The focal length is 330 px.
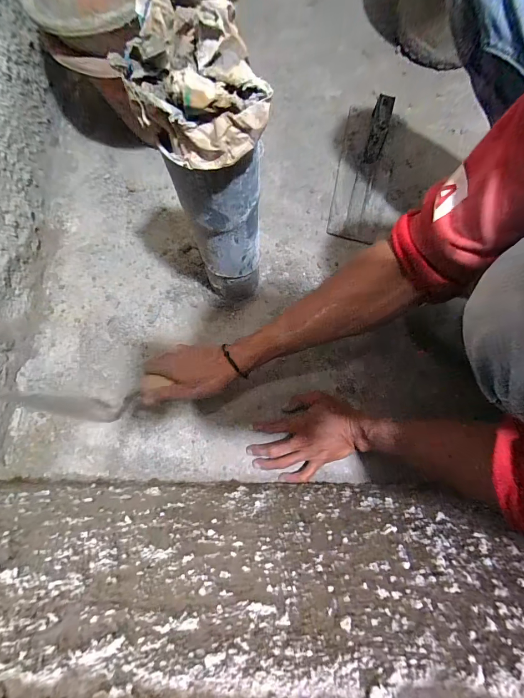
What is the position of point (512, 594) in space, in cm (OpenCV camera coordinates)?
(14.4, 14.1, 19.1)

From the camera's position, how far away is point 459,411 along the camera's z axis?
510 mm

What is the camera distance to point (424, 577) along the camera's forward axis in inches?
8.15

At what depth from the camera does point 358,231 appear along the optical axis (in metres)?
0.619

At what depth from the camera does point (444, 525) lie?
0.315 meters

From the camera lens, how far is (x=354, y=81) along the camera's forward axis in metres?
0.690

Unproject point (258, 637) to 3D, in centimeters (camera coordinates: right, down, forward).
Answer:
(-0.2, 13.0, 14.9)

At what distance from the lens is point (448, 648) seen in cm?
14.5

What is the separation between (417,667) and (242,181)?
0.352 m

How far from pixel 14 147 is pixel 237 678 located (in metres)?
0.720

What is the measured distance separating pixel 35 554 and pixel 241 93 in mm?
362

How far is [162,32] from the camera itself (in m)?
0.238

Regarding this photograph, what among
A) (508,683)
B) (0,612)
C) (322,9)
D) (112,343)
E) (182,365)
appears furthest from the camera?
(322,9)

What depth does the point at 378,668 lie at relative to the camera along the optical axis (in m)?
0.133

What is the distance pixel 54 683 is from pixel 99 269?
601 mm

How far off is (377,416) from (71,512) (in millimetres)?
432

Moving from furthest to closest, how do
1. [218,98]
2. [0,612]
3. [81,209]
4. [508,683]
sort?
[81,209]
[218,98]
[0,612]
[508,683]

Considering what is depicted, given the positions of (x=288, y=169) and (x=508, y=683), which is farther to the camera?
(x=288, y=169)

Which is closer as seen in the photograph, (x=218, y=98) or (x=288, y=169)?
(x=218, y=98)

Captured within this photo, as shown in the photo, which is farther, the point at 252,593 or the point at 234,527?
the point at 234,527

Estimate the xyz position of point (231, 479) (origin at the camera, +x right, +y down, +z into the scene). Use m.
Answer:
(-0.048, 0.209, 0.533)

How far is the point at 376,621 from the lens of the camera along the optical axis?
163 mm

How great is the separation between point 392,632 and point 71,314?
24.61 inches
